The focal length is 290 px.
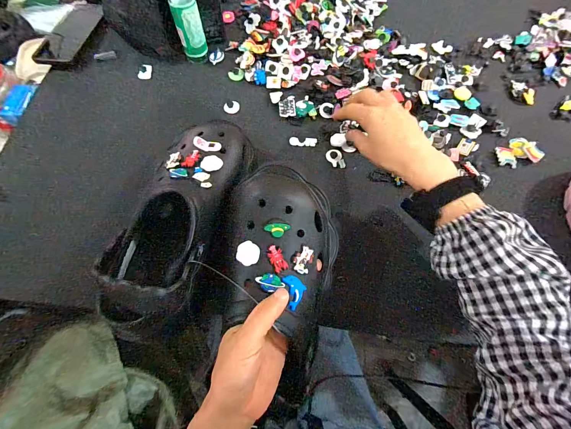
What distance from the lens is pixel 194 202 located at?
0.290m

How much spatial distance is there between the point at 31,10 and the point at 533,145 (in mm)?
1031

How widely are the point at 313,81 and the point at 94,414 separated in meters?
0.743

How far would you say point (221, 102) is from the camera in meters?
0.481

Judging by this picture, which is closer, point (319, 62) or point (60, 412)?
point (319, 62)

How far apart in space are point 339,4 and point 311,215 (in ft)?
1.469

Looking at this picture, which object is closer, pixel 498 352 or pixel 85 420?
pixel 498 352

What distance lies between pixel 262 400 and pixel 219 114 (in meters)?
0.398

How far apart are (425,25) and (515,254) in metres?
0.490

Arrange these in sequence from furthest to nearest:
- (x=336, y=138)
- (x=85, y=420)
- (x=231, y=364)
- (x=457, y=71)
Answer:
(x=85, y=420) > (x=457, y=71) > (x=336, y=138) > (x=231, y=364)

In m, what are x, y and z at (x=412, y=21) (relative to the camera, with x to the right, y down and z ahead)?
(0.240, -0.365, 0.552)

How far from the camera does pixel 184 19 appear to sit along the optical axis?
44.4 cm

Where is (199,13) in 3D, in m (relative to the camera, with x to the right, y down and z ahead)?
(-0.135, -0.312, 0.454)

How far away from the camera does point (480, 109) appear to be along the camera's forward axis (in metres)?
0.473

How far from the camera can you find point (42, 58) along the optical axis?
1.613 feet

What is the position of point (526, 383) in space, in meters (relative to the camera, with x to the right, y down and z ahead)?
(0.196, 0.138, 0.238)

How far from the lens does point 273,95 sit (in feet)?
1.568

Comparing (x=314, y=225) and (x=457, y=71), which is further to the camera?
(x=457, y=71)

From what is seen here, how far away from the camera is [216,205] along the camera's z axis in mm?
321

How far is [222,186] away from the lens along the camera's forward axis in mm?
327

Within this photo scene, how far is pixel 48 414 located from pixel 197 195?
2.020ft

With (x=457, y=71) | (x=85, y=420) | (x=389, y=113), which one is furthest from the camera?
(x=85, y=420)

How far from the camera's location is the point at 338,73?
0.500 meters
